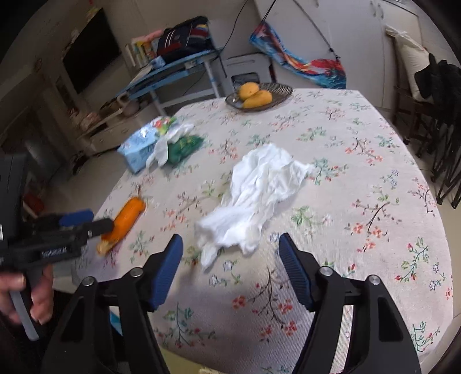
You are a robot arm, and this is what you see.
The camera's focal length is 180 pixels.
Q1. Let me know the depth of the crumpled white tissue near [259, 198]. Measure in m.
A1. The estimated depth of the crumpled white tissue near [259, 198] from the camera is 0.161 m.

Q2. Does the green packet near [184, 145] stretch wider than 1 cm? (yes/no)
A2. yes

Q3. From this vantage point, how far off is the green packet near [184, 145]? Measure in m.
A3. The green packet near [184, 145] lies at roughly 0.256 m from the camera.

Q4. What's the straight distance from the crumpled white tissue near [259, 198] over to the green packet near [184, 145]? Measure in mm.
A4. The distance of the crumpled white tissue near [259, 198] from the green packet near [184, 145] is about 155 mm.

